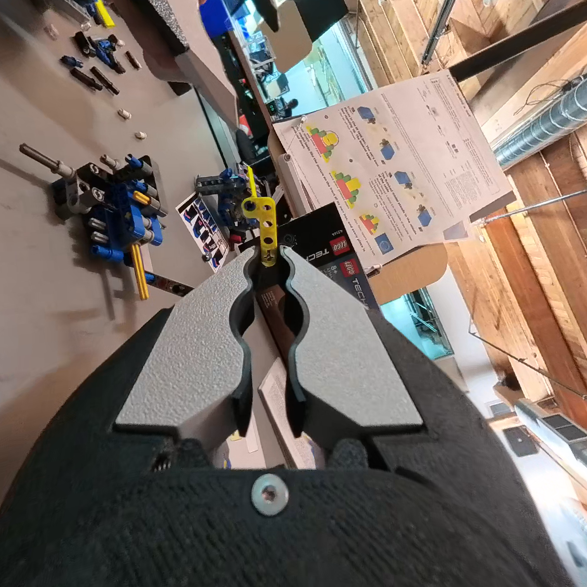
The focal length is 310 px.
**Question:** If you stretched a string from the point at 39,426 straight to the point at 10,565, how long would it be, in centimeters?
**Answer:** ~8.3 cm

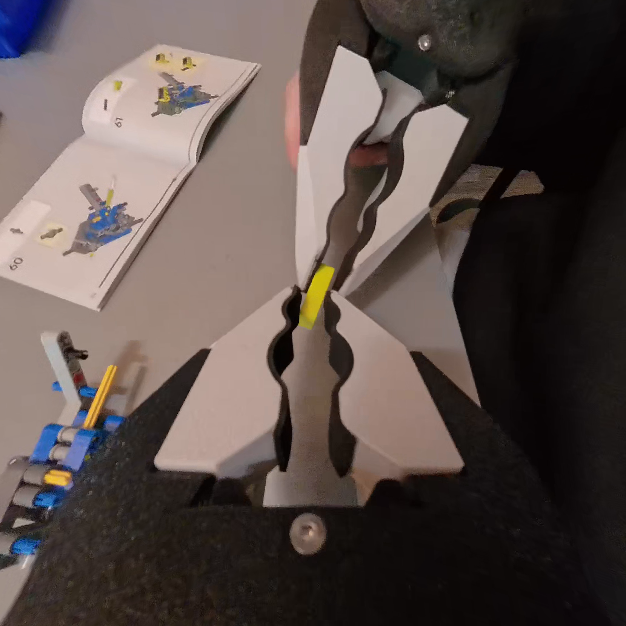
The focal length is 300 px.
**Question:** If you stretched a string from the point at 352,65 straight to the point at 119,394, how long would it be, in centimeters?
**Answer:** ~20.2 cm

